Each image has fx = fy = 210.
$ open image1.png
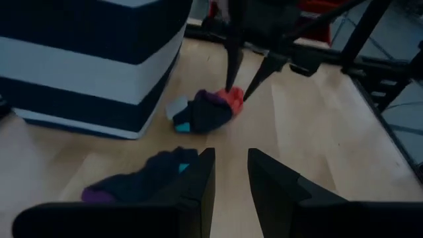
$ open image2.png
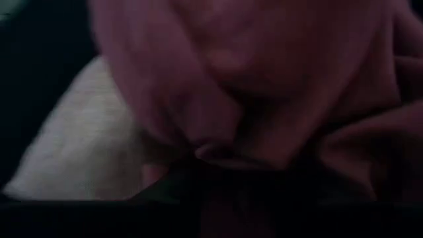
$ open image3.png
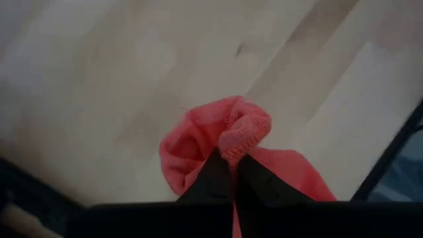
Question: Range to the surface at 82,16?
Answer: 20.8cm.

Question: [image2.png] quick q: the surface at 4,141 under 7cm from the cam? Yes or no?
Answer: No.

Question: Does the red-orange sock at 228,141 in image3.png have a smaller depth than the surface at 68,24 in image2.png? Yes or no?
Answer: Yes.

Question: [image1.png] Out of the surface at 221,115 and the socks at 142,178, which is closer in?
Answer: The socks at 142,178.

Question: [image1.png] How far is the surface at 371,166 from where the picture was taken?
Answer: 38.1cm.

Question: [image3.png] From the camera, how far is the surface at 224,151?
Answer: 9.4cm.

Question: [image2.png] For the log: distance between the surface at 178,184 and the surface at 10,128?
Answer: 14.0cm.

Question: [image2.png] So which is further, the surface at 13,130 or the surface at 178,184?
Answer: The surface at 13,130.

